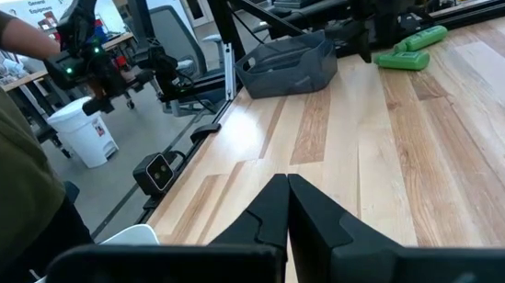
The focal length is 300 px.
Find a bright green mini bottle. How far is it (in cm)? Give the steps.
Location: (404, 60)
Opposite edges: (374, 61), (429, 61)
Span in the image = 429 - 374 = 55 px
True span: about 9.5 cm
Depth = focal length * true span / span in the image = 300 * 9.5 / 55 = 51.8 cm
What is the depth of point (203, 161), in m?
0.495
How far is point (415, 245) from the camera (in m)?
0.244
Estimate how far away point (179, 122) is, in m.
3.190
